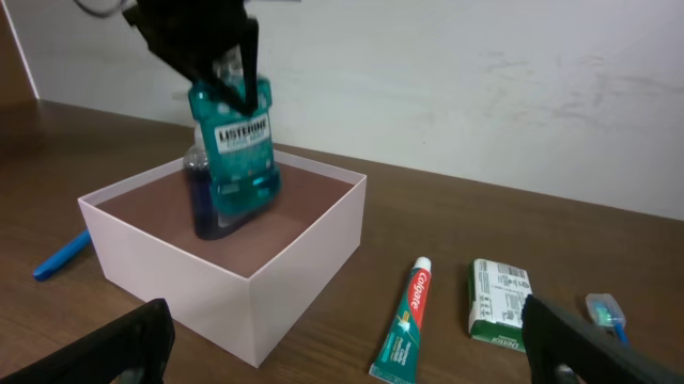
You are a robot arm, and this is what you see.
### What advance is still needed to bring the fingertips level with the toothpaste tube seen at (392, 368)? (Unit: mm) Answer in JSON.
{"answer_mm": 111}

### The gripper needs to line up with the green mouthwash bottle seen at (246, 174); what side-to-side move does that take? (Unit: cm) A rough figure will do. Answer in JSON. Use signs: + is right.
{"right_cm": -9}

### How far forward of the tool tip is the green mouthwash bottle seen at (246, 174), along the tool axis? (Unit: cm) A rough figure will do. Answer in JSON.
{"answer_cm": 25}

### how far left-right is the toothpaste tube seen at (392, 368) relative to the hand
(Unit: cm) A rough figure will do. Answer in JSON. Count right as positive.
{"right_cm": 4}

